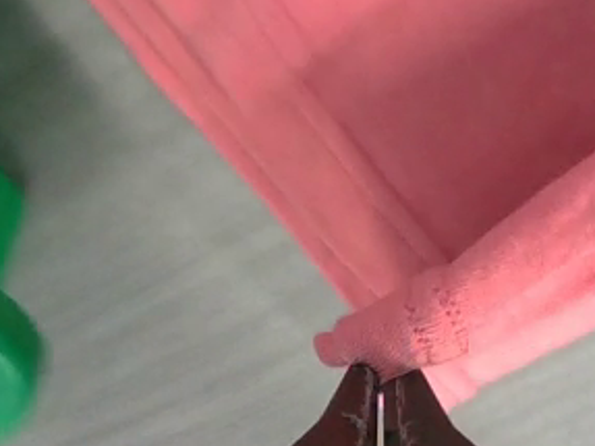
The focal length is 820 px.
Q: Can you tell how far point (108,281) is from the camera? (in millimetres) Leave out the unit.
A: 214
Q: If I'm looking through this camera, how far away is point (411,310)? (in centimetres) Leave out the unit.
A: 15
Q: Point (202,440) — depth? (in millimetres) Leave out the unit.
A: 248
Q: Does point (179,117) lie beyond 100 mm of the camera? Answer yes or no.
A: Yes
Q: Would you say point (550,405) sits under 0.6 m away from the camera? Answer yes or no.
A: Yes
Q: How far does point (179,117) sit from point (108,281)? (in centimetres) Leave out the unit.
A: 5
